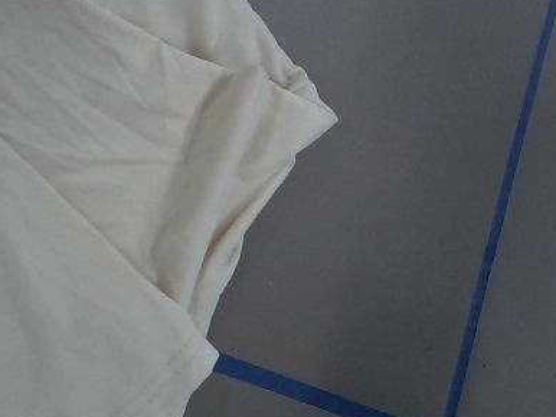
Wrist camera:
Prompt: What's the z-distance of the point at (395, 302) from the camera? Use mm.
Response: ~412 mm

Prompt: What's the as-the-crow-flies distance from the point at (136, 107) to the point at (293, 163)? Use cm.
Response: ~9 cm

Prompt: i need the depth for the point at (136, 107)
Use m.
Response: ~0.31 m

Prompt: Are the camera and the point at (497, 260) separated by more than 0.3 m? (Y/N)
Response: Y

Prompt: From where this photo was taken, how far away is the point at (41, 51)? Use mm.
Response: ~292 mm

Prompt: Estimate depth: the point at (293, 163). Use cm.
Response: ~35 cm

